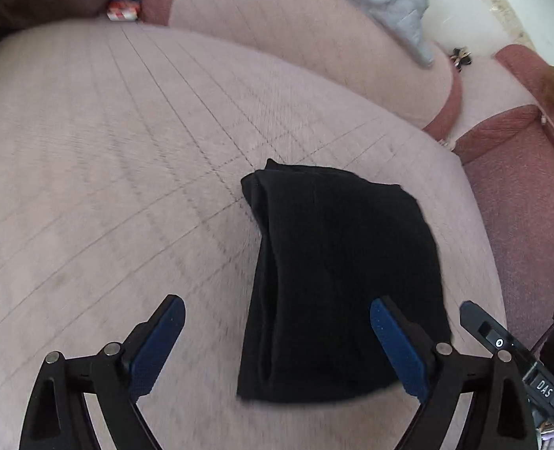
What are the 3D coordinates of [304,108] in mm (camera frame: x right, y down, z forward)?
(40, -168, 319)

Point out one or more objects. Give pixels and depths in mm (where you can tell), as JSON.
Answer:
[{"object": "quilted pink bed", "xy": [94, 168], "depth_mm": 161}, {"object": "folded black pants", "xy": [342, 282]}]

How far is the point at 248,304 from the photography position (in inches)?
6.42

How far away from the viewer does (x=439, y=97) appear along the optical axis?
1.464 feet

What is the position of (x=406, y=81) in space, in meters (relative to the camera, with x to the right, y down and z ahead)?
(0.295, -0.328, 0.424)

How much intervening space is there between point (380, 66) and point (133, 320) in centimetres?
57.8

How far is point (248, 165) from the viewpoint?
0.734 ft

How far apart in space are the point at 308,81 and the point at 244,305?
1.298 ft

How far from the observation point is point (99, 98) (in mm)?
198

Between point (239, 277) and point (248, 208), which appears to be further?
point (248, 208)

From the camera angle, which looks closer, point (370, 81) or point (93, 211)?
point (93, 211)

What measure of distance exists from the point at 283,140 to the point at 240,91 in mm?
102

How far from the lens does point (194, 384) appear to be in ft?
0.404

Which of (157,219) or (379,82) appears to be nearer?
(157,219)

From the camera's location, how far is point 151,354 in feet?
0.227

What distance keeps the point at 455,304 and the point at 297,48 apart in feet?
1.676

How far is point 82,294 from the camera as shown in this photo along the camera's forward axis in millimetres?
119

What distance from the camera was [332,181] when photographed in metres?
0.168
